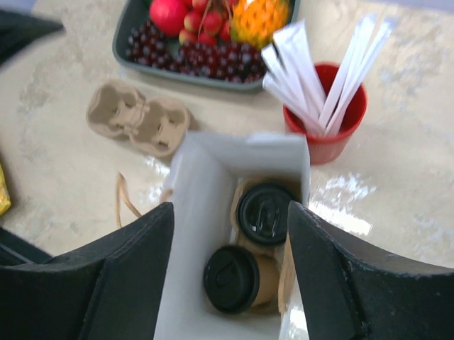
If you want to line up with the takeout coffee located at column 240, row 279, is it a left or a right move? For the takeout coffee located at column 240, row 279, it's right.
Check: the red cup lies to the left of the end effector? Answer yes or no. no
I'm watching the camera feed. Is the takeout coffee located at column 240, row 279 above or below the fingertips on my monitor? In the image, the takeout coffee located at column 240, row 279 is below the fingertips.
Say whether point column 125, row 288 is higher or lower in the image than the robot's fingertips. Point column 125, row 288 is lower in the image.
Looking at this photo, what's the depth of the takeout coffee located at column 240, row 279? The takeout coffee located at column 240, row 279 sits about 14.0 inches away.
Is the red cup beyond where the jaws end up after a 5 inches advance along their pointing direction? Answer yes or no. yes
